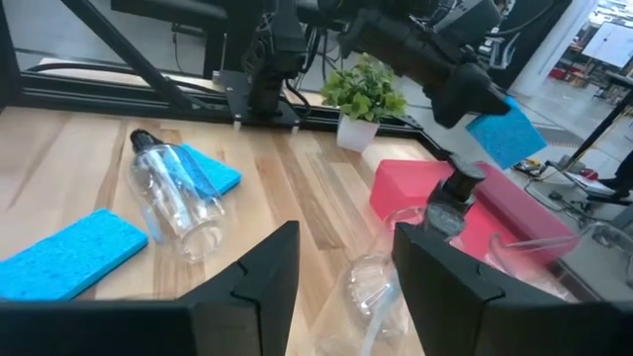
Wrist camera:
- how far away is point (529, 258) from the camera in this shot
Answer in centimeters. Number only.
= 45.0
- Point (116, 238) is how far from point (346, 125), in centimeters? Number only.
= 38.8
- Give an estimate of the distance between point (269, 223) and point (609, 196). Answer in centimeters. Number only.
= 357.9
